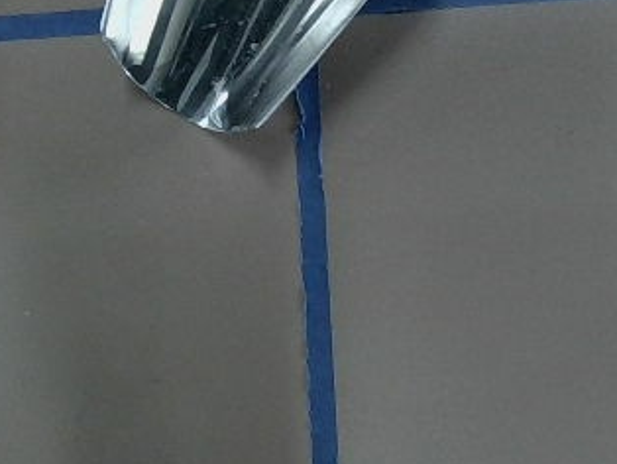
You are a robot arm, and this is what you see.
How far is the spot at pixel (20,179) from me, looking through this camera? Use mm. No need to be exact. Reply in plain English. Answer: About 352mm.
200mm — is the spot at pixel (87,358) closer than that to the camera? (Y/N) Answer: N
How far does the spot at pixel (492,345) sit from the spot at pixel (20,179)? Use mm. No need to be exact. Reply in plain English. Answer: It comes to 190mm.
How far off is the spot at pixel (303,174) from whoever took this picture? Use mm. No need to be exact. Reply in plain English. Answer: Looks like 341mm.
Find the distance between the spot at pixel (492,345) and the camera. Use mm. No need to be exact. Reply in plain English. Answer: 338mm from the camera.
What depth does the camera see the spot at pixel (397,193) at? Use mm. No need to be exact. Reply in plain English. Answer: Somewhere near 338mm.
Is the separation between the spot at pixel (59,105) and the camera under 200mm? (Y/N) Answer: N
